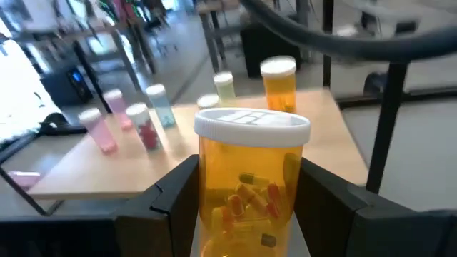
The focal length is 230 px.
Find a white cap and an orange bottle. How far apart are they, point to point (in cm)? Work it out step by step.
White cap: pixel (251, 125), depth: about 7.3 cm
Orange bottle: pixel (248, 187), depth: about 7.9 cm
Difference in the image plane: about 2.1 cm
Depth difference = 7.9 - 7.3 = 0.6 cm
Distance = sqrt(difference in the image plane^2 + depth difference^2) = sqrt(2.1^2 + 0.6^2) = 2.2 cm
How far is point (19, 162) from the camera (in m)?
0.47
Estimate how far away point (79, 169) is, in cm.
32.6
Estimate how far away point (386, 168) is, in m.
0.27
